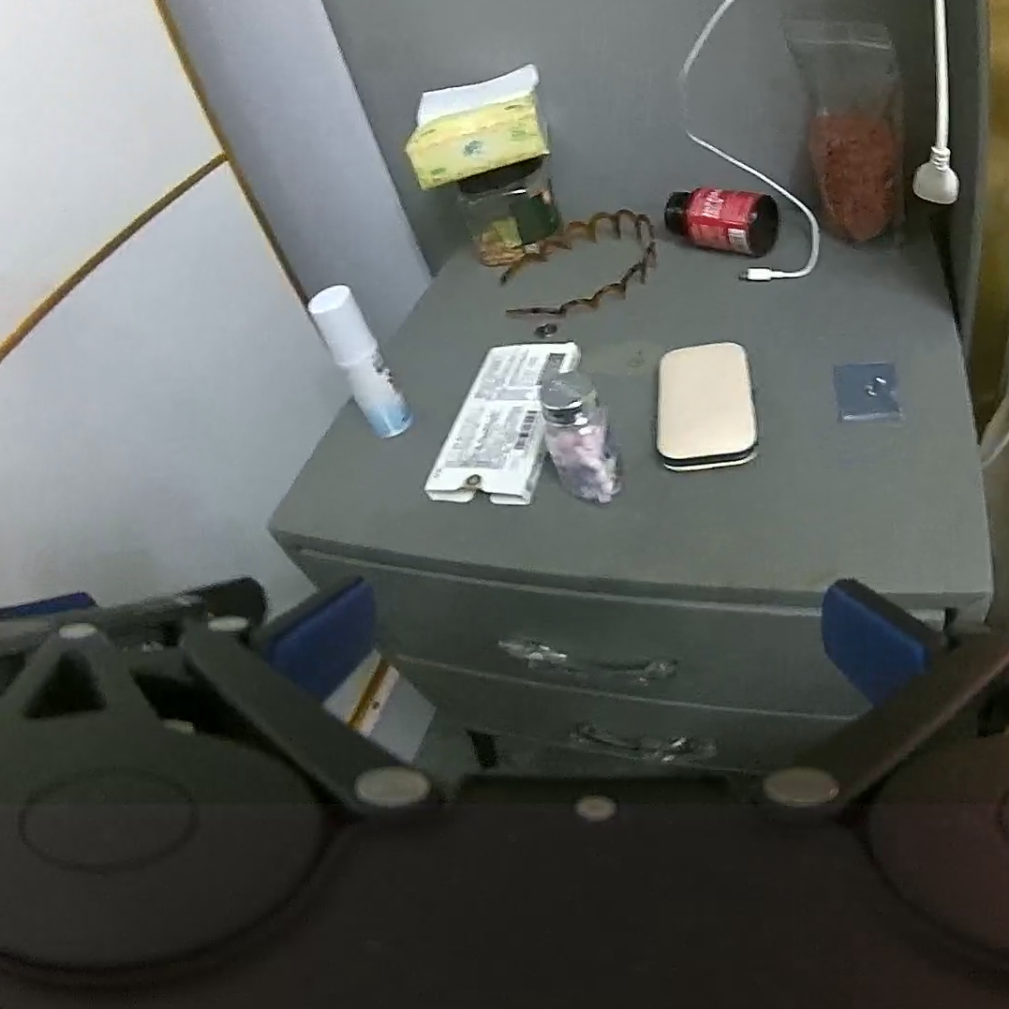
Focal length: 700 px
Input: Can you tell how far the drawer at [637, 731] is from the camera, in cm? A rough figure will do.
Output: Depth: 55 cm.
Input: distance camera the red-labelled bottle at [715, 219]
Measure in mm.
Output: 548 mm, roughly.
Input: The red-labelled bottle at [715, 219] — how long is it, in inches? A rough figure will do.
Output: 4 in or so.
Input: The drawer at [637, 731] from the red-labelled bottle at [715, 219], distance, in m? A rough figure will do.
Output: Just about 0.43 m.
